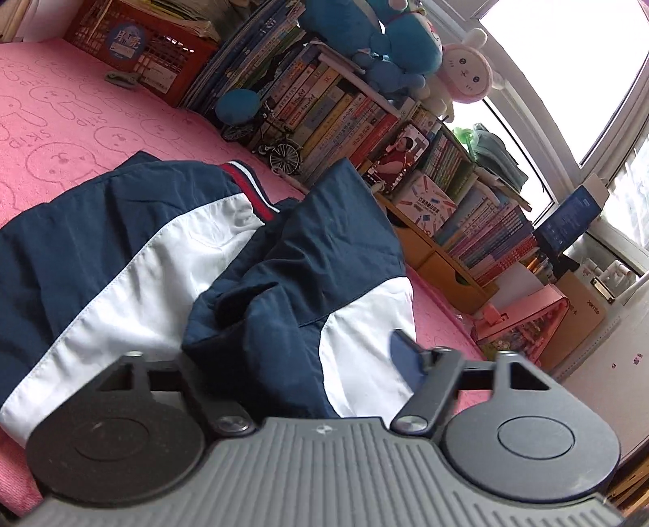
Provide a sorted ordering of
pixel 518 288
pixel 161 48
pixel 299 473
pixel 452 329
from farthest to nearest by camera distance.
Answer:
1. pixel 518 288
2. pixel 452 329
3. pixel 161 48
4. pixel 299 473

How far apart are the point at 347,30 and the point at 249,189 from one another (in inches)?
16.55

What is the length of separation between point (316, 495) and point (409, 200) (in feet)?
2.02

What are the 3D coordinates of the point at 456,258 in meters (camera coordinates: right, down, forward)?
(0.333, -0.009, 0.707)

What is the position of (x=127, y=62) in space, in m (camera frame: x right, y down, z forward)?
(-0.369, -0.377, 0.386)

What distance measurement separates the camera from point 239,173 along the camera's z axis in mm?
272

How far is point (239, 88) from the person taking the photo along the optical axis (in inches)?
18.20

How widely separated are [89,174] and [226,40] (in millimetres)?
416

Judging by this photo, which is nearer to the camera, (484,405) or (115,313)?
(484,405)

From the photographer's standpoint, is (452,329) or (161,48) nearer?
(161,48)

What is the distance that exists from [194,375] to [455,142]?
70.0 centimetres

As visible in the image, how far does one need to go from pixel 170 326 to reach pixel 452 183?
0.69 m

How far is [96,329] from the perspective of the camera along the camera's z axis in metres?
0.10

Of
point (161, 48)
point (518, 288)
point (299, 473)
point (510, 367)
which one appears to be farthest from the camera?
point (518, 288)

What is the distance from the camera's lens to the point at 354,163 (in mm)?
567

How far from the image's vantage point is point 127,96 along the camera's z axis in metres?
0.35

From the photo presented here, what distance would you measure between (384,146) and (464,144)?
226mm

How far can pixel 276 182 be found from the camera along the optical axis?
49.3cm

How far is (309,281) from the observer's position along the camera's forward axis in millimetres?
159

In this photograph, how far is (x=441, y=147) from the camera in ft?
2.01

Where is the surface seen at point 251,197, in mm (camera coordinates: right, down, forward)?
(-65, -59, 265)

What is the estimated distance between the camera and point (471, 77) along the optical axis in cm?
54.1

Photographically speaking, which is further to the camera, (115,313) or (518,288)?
(518,288)
